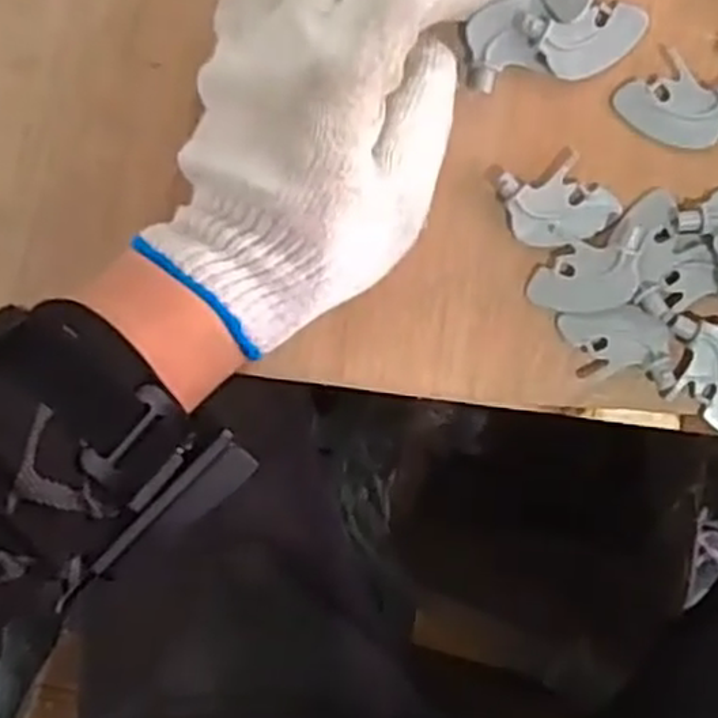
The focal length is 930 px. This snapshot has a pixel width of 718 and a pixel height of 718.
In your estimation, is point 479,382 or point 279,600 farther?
point 279,600

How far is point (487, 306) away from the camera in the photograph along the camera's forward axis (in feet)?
1.225

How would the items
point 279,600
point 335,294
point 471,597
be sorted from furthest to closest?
1. point 471,597
2. point 279,600
3. point 335,294

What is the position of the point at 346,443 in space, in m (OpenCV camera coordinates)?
(-0.006, 0.059, 0.667)

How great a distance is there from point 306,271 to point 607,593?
0.488 meters

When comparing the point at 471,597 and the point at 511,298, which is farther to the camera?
the point at 471,597

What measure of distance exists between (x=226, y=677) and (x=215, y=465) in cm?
16.0

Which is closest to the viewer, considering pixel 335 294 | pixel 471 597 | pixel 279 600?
pixel 335 294

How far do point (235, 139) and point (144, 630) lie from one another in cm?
25.7

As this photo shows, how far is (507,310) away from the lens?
0.373 m

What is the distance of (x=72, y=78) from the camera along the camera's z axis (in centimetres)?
39.7

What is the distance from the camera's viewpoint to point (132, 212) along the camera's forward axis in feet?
1.307

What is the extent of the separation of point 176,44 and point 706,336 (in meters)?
0.247

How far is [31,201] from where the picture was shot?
0.404 metres

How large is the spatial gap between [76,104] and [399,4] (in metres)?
0.158

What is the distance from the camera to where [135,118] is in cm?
39.6

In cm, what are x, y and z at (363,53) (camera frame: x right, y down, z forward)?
(0.3, -10.1, 30.7)

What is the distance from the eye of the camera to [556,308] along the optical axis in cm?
36.7

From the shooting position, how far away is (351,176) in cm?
31.3

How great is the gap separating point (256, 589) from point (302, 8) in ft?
0.963

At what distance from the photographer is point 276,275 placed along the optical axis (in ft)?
1.092

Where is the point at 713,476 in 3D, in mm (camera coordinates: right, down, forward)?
(243, 80, 615)
